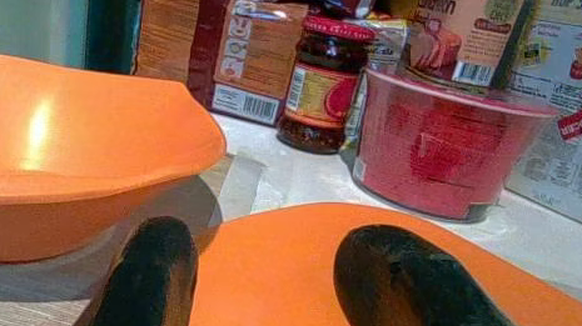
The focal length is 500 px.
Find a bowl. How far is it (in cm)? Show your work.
Location: (439, 149)
Opposite edges: (438, 217), (461, 90)
Size in pixels = sqrt((461 - 438)^2 + (217 - 90)^2) = 129 px
Actual size ≈ 8.5 cm
Distance = focal length * actual size / size in pixels = 500 * 8.5 / 129 = 32.9 cm
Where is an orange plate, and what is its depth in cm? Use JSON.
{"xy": [31, 155], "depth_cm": 25.0}
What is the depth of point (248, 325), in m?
0.178
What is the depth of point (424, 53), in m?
0.371
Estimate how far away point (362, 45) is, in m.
0.407
